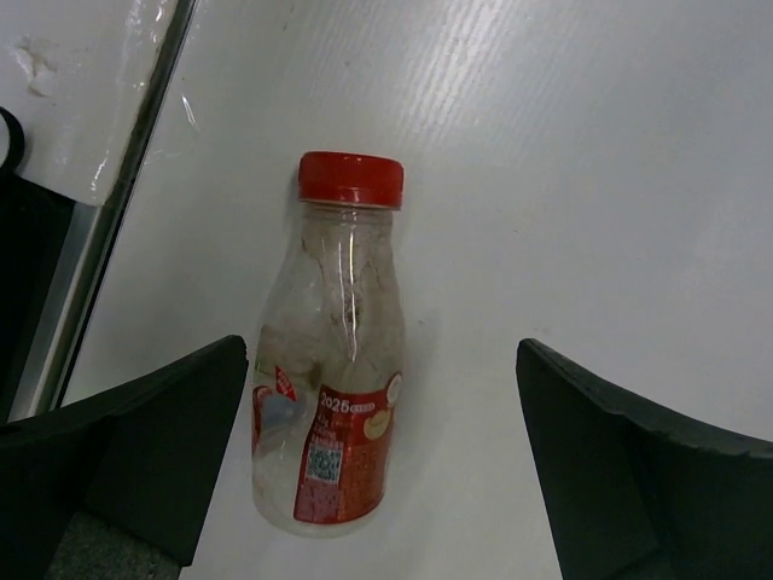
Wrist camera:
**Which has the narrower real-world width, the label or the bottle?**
label

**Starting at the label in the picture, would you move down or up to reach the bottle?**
up

